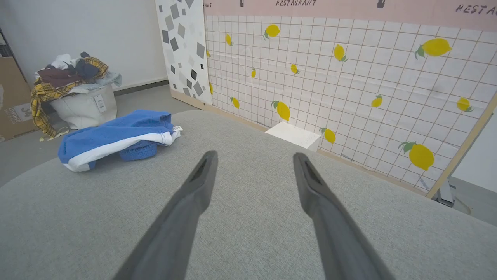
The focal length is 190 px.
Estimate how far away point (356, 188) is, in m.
0.317
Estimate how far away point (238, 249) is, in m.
0.224
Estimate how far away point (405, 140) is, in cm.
68.4
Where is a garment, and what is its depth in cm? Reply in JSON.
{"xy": [117, 138], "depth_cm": 34.1}
